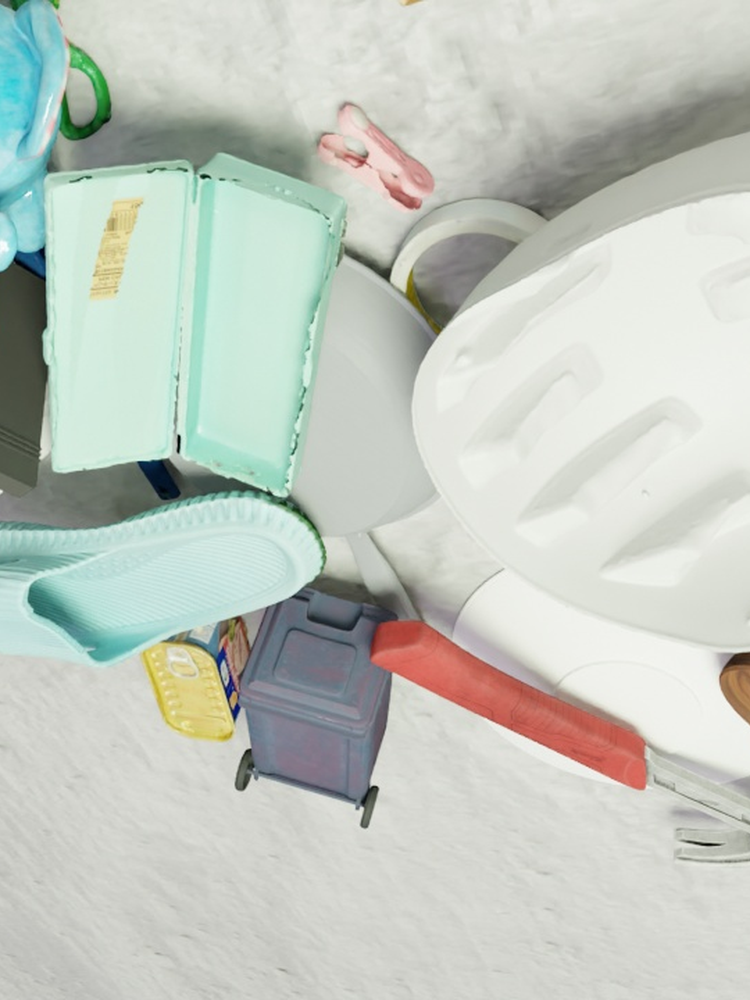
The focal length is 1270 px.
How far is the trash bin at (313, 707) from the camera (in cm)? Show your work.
Opposite edges: (330, 594), (303, 789)
Physical span ≈ 12.6 cm
Span in the image = √((330 − 303)² + (789 − 594)²) = 197 px
Distance = focal length × physical span ÷ span in the image = 1270 × 12.6 ÷ 197 = 81.2 cm
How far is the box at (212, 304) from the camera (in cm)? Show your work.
Opposite edges: (223, 154), (223, 477)
Physical span ≈ 15.6 cm
Span in the image = 477 − 154 = 323 px
Distance = focal length × physical span ÷ span in the image = 1270 × 15.6 ÷ 323 = 61.3 cm
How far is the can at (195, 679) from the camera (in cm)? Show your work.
Opposite edges: (222, 620), (222, 741)
Physical span ≈ 8.2 cm
Span in the image = 741 − 620 = 121 px
Distance = focal length × physical span ÷ span in the image = 1270 × 8.2 ÷ 121 = 86.1 cm
